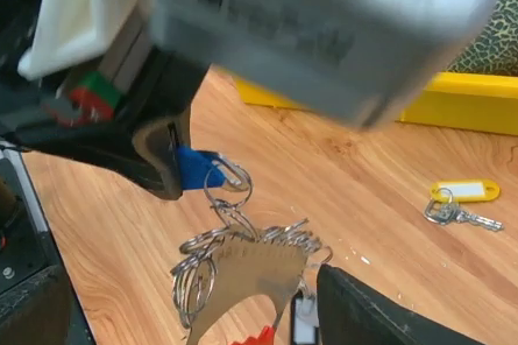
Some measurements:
### Suppose the yellowish-headed key @ (463, 192) was the goal and the gripper had been traveling to the right as the camera sees it. Has it overshot or stopped short?
[A] overshot
[B] stopped short
B

### From the wrist camera's view, which side of the yellowish-headed key @ (463, 192) faces away from the gripper: left or right?
[A] right
[B] left
A

### If this image were rotated 180 degrees, which side of the black-headed key @ (302, 321) would the gripper be on, left or right?
[A] left
[B] right
B

### Sideways bump of the black-headed key @ (302, 321) with the gripper: leading edge is right or left, camera view?
[A] right
[B] left
A

### If the photo is trimmed a little at a time from the bottom, which of the black-headed key @ (302, 321) or the yellowish-headed key @ (463, 192) gets cut off first?
[A] the black-headed key
[B] the yellowish-headed key
A

